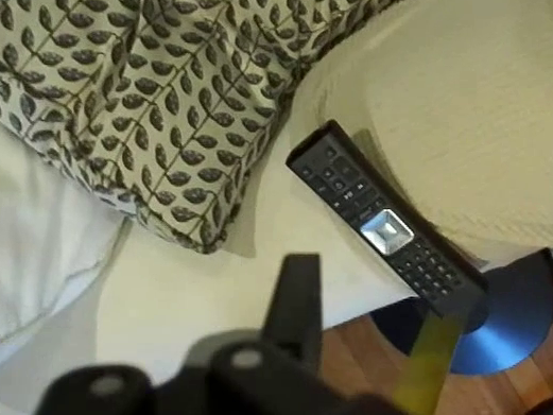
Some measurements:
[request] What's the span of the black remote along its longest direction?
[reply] 19.6 centimetres, roughly.
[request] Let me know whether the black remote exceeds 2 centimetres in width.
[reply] yes
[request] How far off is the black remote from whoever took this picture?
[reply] About 58.8 centimetres.
